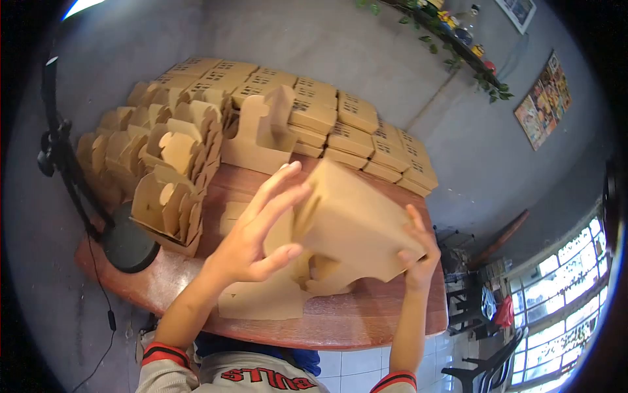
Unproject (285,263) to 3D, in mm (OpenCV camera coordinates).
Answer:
(-27, 61, 199)

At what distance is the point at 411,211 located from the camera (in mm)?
299

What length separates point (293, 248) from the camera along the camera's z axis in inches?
7.83

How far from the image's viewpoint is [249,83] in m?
0.51

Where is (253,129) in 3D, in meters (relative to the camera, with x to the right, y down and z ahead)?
(-0.131, -0.168, 0.413)

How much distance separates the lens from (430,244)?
26.8cm

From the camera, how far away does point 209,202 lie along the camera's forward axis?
0.45m

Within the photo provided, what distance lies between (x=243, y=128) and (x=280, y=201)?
0.29 meters

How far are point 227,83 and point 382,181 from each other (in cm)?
61.1

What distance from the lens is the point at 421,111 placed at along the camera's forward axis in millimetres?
678

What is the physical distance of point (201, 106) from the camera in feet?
1.17

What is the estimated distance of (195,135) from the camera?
298 millimetres

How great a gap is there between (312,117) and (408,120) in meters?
0.47

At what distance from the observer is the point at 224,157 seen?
18.98 inches

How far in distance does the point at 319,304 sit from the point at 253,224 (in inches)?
10.86

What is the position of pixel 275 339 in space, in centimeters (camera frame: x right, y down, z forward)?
(-7.1, 26.1, 32.2)

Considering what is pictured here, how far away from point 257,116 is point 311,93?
0.28 metres
